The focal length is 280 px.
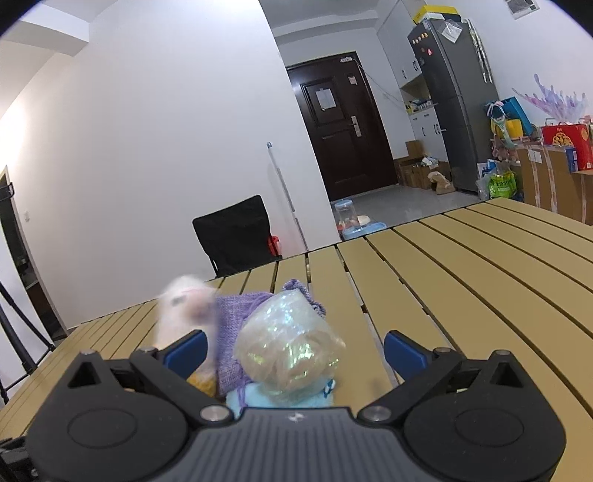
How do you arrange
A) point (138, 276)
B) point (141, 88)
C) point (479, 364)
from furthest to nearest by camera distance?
point (138, 276)
point (141, 88)
point (479, 364)

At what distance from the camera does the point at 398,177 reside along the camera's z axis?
3665 millimetres

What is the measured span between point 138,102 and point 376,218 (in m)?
2.25

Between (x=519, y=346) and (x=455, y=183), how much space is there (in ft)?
9.73

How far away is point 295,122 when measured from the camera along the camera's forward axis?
1.50m

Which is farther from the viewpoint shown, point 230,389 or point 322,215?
point 322,215

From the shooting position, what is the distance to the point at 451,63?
165.2cm

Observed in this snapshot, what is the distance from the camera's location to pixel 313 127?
11.530 ft

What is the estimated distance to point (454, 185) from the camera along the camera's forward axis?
2.56m

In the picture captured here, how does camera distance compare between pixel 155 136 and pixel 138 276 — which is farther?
pixel 138 276

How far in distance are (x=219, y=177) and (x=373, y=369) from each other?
1640 millimetres

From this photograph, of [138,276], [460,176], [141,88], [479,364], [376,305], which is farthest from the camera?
[460,176]

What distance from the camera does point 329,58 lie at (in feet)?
10.26

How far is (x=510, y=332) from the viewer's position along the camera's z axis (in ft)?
0.59

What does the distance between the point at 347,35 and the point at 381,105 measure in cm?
126.4

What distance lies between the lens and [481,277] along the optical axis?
268 millimetres

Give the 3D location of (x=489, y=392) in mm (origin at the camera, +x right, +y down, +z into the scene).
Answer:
(50, 33, 54)

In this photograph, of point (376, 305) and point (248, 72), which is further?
point (248, 72)

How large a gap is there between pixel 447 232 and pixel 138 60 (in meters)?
2.15

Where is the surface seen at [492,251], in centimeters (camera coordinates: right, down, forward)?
(26.5, -2.3, 30.8)

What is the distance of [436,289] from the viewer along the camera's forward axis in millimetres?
282

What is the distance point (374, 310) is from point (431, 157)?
12.228 ft

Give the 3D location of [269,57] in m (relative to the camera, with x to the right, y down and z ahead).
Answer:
(-0.178, -1.307, 1.339)
